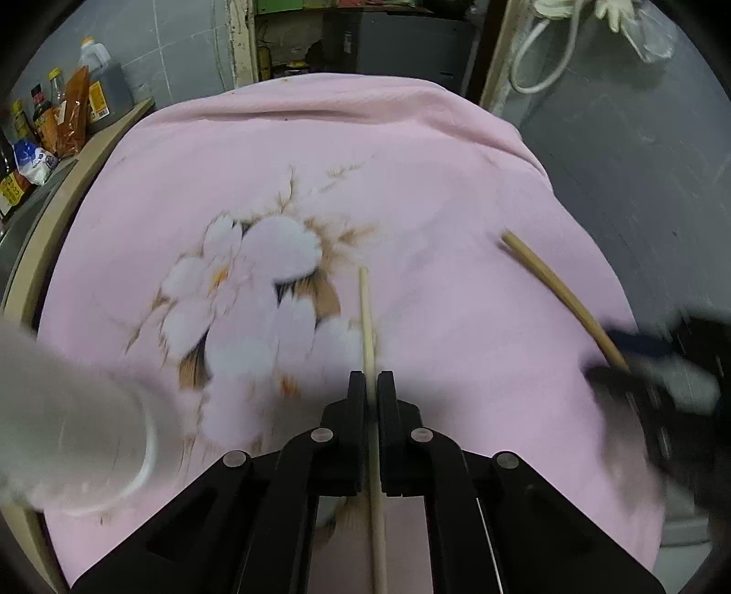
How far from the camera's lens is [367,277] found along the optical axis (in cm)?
14.8

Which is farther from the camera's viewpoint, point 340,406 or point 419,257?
point 419,257

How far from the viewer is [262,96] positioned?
0.700 feet

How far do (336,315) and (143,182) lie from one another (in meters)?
0.225

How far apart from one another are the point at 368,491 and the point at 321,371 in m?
0.056

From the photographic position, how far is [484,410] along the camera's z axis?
116 millimetres

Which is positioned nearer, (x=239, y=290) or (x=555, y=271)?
(x=239, y=290)

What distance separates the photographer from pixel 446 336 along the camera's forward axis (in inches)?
5.25

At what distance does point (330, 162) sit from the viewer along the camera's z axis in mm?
190

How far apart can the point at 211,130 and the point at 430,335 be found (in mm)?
274

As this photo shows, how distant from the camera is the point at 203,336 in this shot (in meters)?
0.121

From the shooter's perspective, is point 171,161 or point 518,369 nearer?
point 518,369

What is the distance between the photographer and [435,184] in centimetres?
18.8

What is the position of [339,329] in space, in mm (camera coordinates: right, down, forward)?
(-13, 10, 132)

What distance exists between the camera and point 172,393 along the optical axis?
0.350 ft

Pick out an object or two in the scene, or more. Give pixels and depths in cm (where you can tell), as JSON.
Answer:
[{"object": "pale chopstick", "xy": [367, 320], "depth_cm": 13.6}, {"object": "pink tablecloth", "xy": [411, 160], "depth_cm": 20.1}, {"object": "white cup", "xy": [78, 439]}]

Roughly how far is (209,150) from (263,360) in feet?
0.663

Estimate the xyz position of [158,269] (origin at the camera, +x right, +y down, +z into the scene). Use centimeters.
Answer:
(-13.0, -2.4, 13.8)
